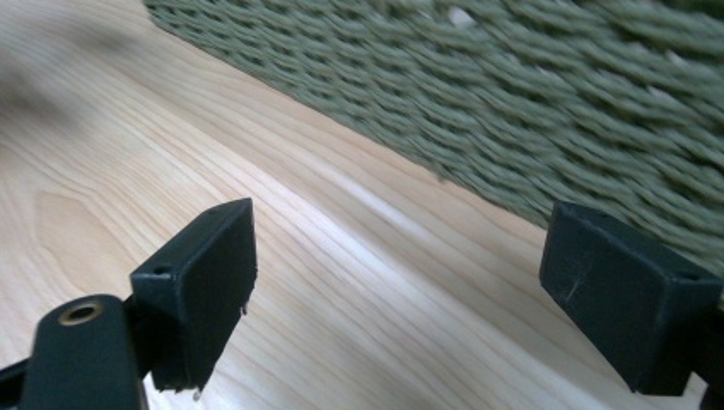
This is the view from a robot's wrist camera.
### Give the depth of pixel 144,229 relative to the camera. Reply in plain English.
16.3 cm.

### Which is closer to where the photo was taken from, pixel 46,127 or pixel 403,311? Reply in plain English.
That would be pixel 403,311.

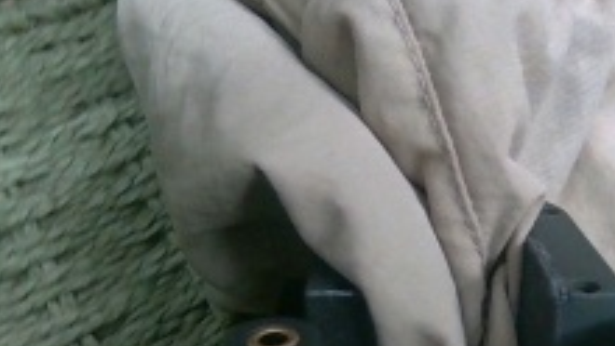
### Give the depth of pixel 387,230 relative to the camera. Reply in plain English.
7.7 cm.

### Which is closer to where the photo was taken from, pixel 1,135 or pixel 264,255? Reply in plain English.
That would be pixel 264,255.

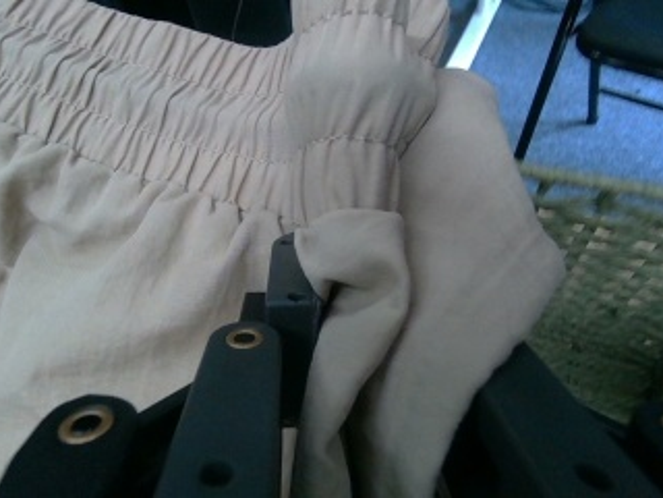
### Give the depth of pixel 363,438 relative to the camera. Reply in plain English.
7.3 cm.

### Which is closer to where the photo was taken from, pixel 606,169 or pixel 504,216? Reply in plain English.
That would be pixel 504,216.

